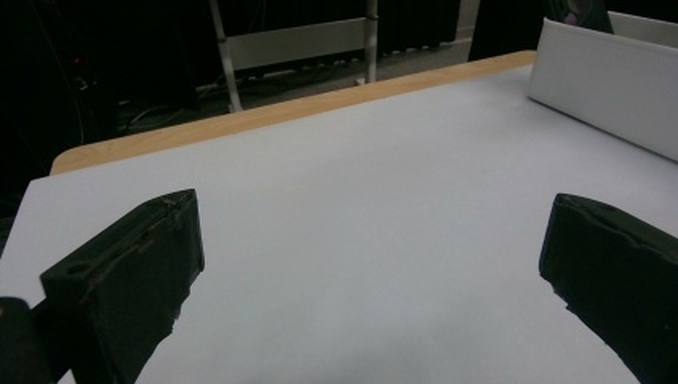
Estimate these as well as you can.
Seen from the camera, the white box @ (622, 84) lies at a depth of 34.5 cm.
